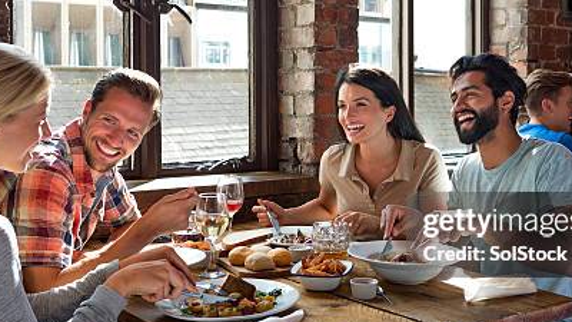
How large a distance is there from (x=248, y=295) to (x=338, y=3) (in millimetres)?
1953

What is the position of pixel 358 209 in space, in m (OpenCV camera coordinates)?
(0.25, 0.17, 2.68)

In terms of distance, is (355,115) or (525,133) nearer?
(355,115)

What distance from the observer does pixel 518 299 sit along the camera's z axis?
1686 mm

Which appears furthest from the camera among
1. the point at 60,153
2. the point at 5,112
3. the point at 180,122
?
the point at 180,122

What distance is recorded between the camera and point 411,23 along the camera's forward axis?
12.7 ft

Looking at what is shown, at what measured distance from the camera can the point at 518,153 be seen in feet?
7.00

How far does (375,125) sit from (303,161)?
2.27 feet

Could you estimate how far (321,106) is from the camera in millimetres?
3284

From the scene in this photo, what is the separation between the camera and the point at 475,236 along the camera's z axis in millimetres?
2211

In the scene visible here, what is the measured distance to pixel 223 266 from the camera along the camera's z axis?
208 centimetres

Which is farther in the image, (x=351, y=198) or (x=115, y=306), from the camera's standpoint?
(x=351, y=198)

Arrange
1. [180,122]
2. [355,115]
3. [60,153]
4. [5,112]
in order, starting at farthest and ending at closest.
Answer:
[180,122]
[355,115]
[60,153]
[5,112]

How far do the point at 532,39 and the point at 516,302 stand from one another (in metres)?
2.89

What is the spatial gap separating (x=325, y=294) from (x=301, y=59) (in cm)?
170

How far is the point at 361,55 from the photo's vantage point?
3698 mm

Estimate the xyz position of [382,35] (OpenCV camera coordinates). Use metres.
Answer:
(0.47, -0.62, 3.80)

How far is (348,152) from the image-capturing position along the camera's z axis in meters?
2.80

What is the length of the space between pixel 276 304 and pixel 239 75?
6.11ft

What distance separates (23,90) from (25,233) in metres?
0.49

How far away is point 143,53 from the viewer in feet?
10.0

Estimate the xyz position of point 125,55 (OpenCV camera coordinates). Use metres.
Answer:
(-0.62, -0.41, 3.05)

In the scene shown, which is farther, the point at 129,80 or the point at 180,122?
the point at 180,122
